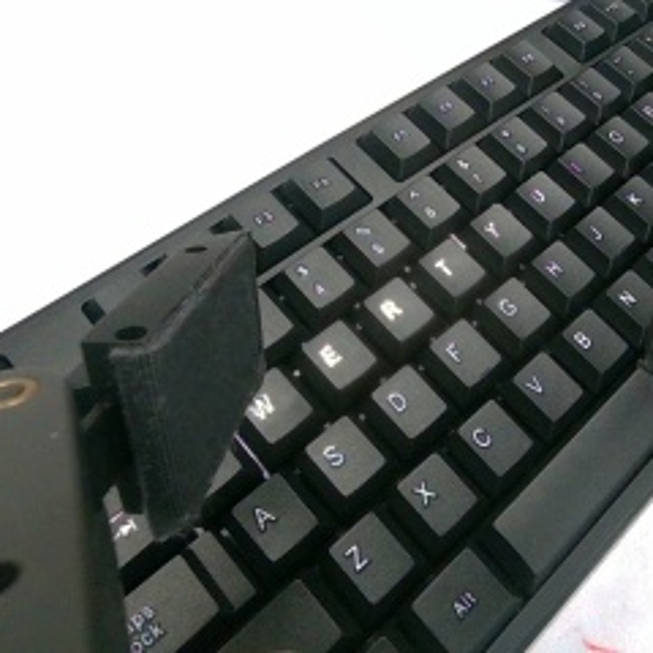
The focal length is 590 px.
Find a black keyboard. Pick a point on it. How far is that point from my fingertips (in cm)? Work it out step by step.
Where the fingertips would meet: at (442, 300), depth ≈ 10.8 cm
Black keyboard: at (461, 439), depth ≈ 13.4 cm
Forward = object depth - fingertip depth = 13.4 - 10.8 = 2.6 cm
Right of the fingertips ≈ 0.5 cm
Down from the fingertips ≈ 3.0 cm
Distance = √(forward² + right² + down²) = √(2.6² + 0.5² + 3.0²) = 4.0 cm
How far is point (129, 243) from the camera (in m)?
0.165
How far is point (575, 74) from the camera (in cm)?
19.7
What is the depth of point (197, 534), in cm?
12.0
